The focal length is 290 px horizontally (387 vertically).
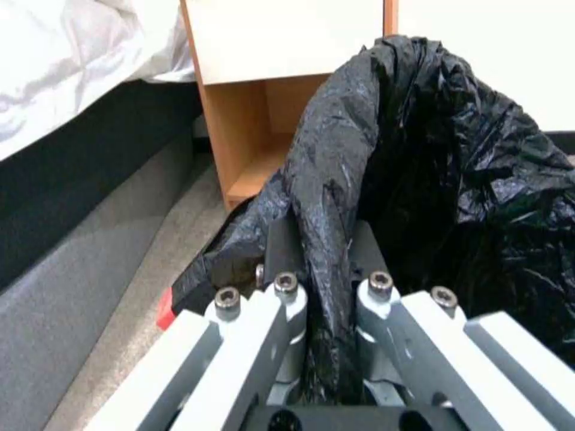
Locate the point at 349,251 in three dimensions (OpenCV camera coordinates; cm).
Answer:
(2.3, 1.0, 10.7)

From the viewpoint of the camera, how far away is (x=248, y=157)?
0.821 m

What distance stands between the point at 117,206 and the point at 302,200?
62.5 centimetres

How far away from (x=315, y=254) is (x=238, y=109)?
71.3 cm

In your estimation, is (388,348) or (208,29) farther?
(208,29)

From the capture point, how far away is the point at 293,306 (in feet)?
0.299

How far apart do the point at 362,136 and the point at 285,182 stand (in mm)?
36

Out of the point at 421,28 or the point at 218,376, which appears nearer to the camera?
the point at 218,376

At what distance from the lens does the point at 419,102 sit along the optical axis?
170 millimetres

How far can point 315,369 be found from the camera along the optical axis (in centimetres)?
9.7

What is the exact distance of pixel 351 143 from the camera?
119 millimetres

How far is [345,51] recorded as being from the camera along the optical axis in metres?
0.507

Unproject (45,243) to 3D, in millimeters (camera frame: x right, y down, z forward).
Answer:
(-367, 33, 439)

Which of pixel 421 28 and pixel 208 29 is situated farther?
pixel 421 28

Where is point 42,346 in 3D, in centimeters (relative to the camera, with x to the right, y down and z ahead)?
(-36.6, 14.9, 43.3)

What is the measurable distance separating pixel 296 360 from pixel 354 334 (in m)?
0.020

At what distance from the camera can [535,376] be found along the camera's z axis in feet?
0.205

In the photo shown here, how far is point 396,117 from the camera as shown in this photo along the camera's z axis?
0.165 meters

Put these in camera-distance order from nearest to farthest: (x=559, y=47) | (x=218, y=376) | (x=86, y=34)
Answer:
1. (x=218, y=376)
2. (x=86, y=34)
3. (x=559, y=47)

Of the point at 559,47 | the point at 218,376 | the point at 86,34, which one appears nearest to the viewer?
the point at 218,376

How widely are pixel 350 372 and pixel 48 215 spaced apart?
0.519 metres

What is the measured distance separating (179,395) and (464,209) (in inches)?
7.36

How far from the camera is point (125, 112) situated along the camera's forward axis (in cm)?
56.1
